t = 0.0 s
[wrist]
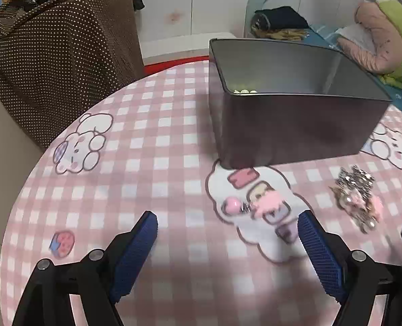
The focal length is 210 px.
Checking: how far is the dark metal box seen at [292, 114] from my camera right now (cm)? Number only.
12.0
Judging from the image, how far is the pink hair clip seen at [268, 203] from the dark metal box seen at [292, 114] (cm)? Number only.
6.4
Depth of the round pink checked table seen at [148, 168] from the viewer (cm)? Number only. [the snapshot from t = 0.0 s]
16.6
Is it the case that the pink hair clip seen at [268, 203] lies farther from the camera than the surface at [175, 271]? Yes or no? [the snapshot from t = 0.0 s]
yes
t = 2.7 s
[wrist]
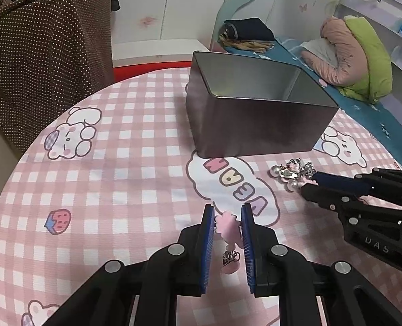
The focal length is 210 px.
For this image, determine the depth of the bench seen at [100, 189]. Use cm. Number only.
16.4
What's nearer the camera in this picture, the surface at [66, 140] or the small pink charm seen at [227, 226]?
small pink charm seen at [227, 226]
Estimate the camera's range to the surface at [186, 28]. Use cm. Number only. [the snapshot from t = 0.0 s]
118.8
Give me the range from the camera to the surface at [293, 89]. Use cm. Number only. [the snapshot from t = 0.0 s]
21.2
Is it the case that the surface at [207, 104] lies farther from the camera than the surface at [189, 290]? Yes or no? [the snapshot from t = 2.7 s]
yes
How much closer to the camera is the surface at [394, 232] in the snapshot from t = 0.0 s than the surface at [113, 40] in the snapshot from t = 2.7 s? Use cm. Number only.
101.6
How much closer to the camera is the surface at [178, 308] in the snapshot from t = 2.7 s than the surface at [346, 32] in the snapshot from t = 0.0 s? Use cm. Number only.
84.5
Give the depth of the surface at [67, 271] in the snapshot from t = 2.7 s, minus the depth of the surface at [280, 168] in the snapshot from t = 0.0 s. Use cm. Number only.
-4.5
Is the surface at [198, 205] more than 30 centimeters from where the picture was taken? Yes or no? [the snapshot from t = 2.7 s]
no
